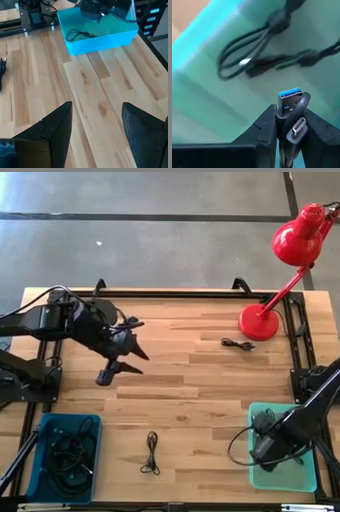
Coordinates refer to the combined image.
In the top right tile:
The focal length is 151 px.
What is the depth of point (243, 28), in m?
0.152
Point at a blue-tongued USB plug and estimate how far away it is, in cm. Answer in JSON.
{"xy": [289, 99], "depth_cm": 8.3}
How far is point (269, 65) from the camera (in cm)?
17.2
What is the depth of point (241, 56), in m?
0.165
